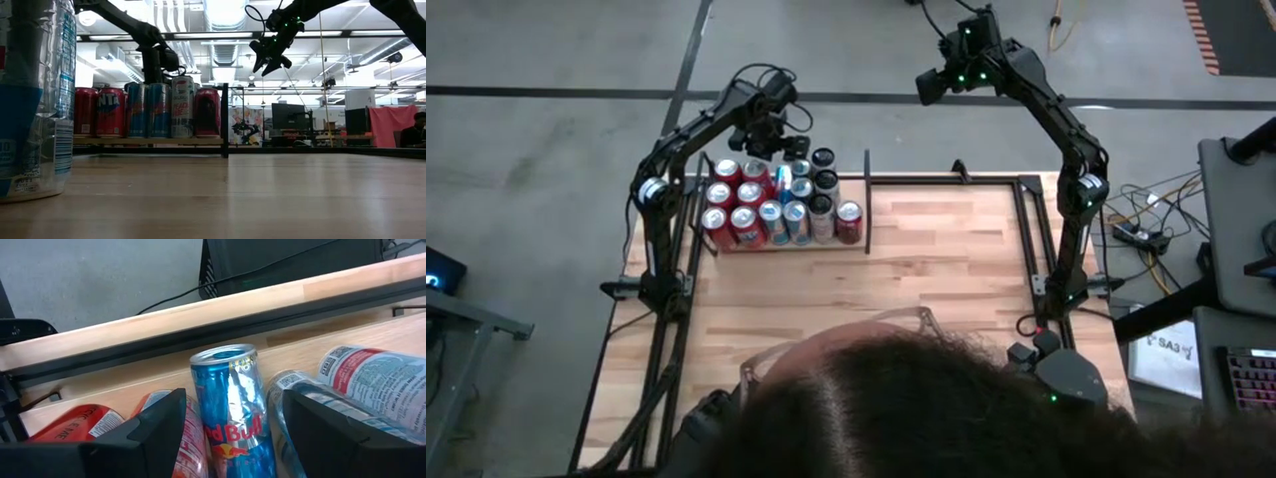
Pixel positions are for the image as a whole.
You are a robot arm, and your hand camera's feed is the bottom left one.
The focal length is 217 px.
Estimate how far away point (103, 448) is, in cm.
4.0
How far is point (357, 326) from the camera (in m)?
0.204
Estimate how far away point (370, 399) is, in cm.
13.7
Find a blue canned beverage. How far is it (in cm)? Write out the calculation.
Position in the image: (232, 404)
Opposite edges: (202, 420), (266, 408)
Size in pixels = √((266 - 202)² + (420 - 408)²) = 65 px
Real size ≈ 4.9 cm
Depth = focal length · real size / size in pixels = 217 · 4.9 / 65 = 16.4 cm
